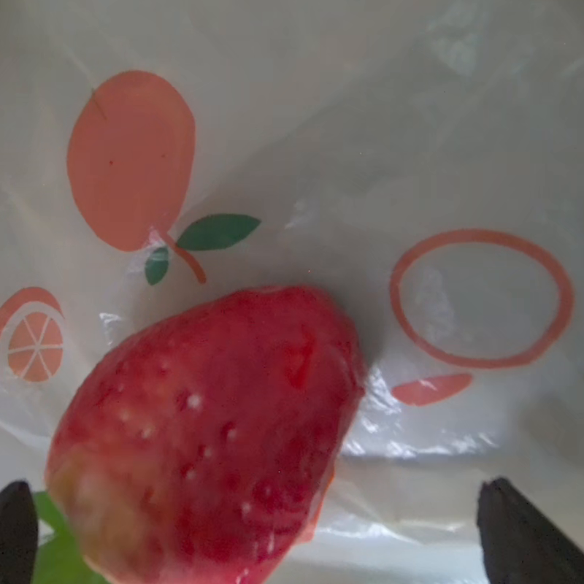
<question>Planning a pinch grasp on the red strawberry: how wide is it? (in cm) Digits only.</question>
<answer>5.3</answer>
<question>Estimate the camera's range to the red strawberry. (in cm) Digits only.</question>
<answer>9.5</answer>
